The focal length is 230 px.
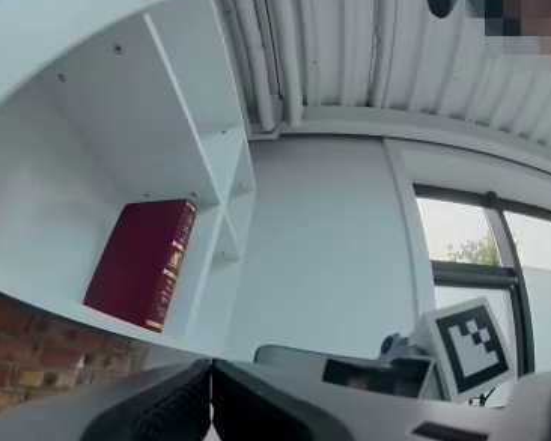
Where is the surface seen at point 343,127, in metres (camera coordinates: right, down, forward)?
(0.481, -0.636, 1.567)

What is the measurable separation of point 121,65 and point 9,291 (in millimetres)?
325

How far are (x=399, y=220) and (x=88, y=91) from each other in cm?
140.2

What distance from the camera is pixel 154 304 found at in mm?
270

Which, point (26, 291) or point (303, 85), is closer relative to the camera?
point (26, 291)

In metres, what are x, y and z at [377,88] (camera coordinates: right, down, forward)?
(0.741, -0.923, 1.527)

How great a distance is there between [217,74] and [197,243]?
0.46m

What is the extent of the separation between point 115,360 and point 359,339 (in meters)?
0.93

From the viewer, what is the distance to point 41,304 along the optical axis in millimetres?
100

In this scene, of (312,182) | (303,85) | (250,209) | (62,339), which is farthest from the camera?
(303,85)

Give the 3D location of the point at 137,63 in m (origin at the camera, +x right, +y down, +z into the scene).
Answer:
(-0.174, -0.228, 0.250)

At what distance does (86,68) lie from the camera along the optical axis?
0.782 ft

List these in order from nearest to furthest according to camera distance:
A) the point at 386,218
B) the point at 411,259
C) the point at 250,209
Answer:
the point at 250,209 → the point at 411,259 → the point at 386,218

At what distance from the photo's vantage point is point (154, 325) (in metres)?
0.26

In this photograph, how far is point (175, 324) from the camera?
353mm

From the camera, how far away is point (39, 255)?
0.825 feet

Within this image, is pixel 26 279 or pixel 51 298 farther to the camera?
pixel 26 279

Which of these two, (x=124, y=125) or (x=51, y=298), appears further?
(x=124, y=125)

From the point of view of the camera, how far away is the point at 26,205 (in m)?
0.23

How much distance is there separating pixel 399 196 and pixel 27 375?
171.6 centimetres

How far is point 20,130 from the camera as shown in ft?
0.69

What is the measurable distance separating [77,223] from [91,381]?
445 millimetres

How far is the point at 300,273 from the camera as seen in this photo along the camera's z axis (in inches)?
42.35
